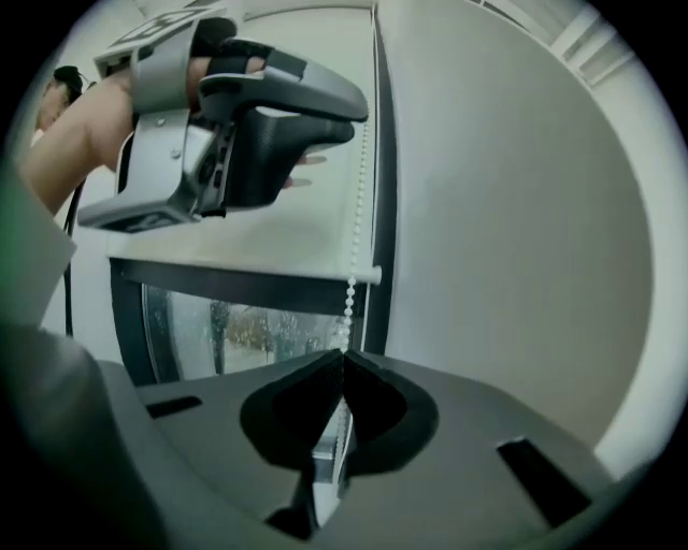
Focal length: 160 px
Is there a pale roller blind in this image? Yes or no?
yes
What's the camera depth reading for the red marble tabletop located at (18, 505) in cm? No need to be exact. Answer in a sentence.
I can't tell, because I don't see any red marble tabletop.
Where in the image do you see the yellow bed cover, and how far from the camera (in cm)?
I don't see any yellow bed cover in this image.
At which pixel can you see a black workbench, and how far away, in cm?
I can't tell, because I don't see any black workbench.
